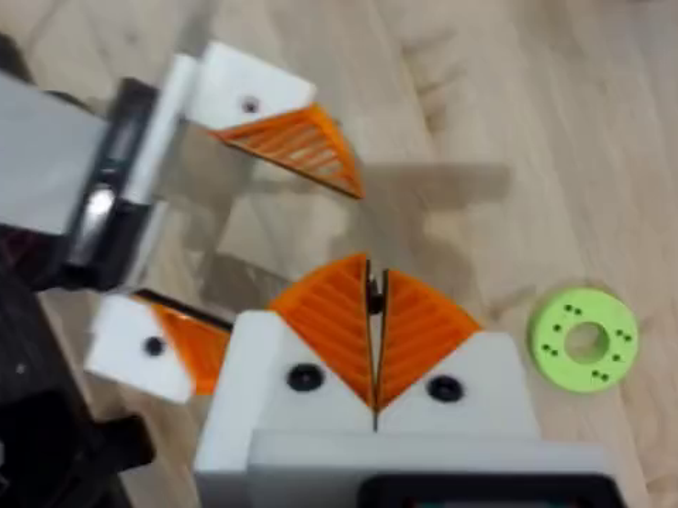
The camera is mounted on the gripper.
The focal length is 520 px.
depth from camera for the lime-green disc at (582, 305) approx. 42.6 cm
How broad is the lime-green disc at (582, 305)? approx. 9.1 cm
